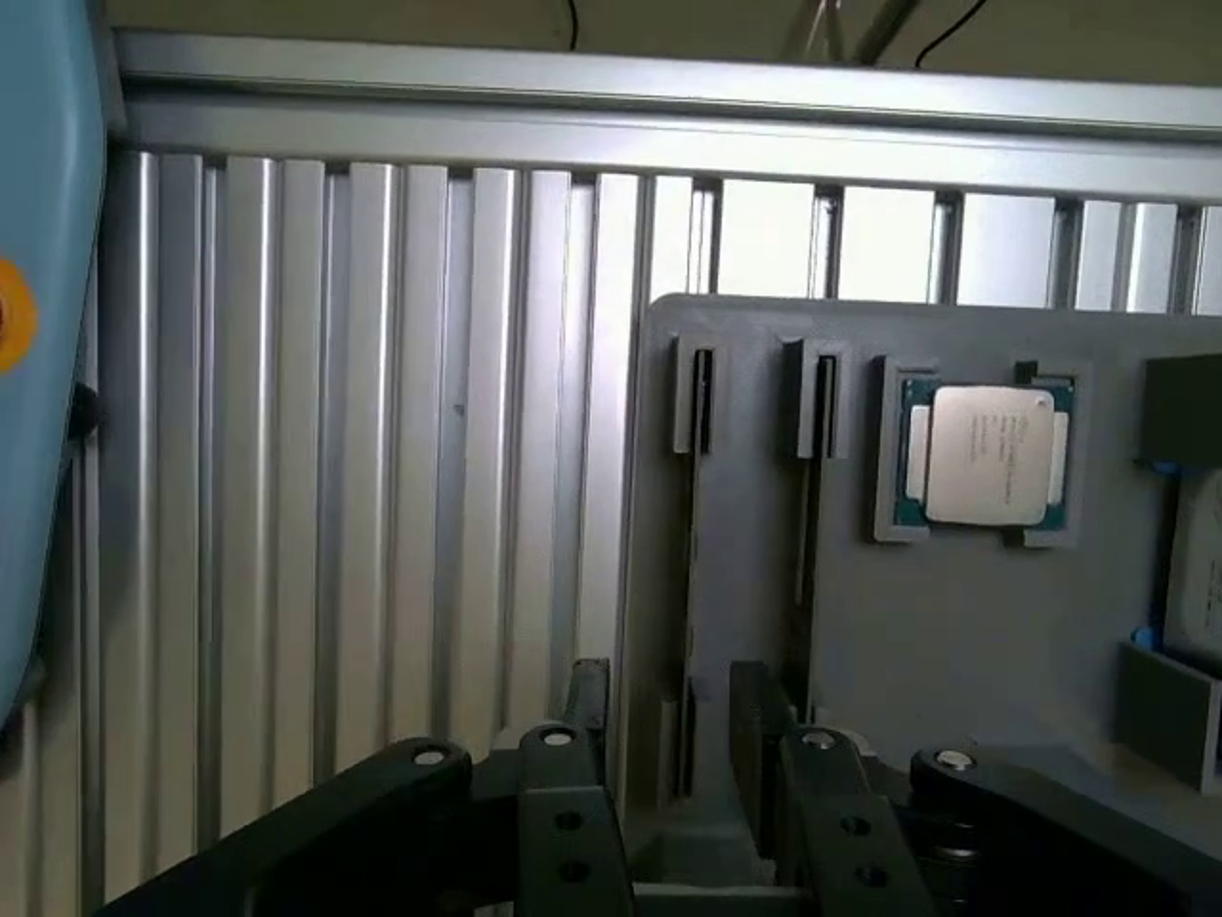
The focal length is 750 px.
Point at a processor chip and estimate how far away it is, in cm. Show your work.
Position in the image: (990, 434)
Edge pixels: (991, 525), (995, 387)
Apparent size = √((995 - 991)² + (525 - 387)²) = 138 px
Physical size ≈ 4.2 cm
Distance = focal length × physical size / apparent size = 750 × 4.2 / 138 = 22.8 cm
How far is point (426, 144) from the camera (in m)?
0.244
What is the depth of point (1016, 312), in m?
0.239
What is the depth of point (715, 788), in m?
0.248
